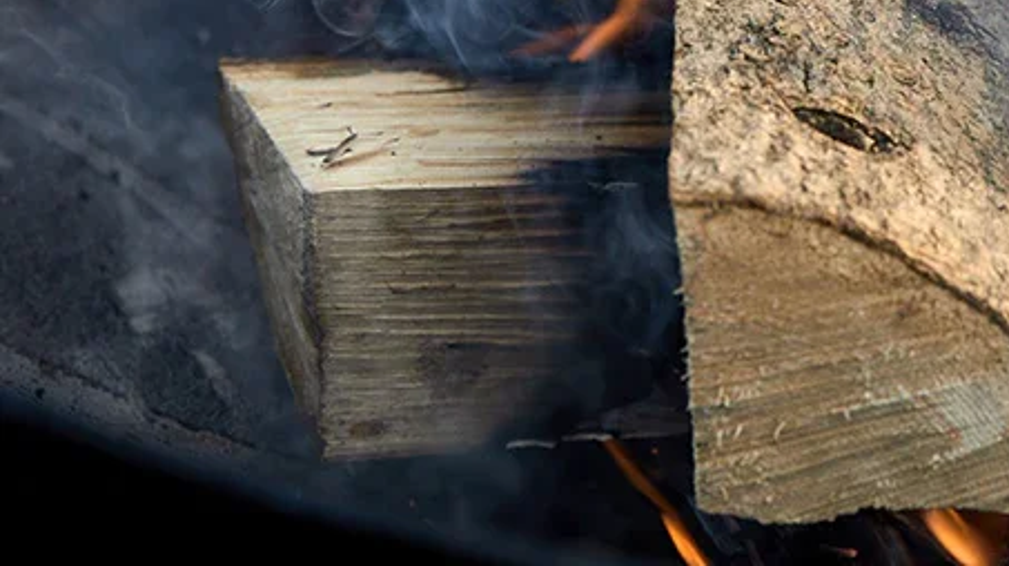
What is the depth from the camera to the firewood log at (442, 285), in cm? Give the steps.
Edge pixels: (227, 140), (667, 140)
Actual span parallel to the image plane ~ 10.0 cm
Apparent span = 667 - 227 = 440 px
Focal length ~ 9240 px
Distance from the camera = focal length * actual span / apparent span = 9240 * 10.0 / 440 = 210.0 cm
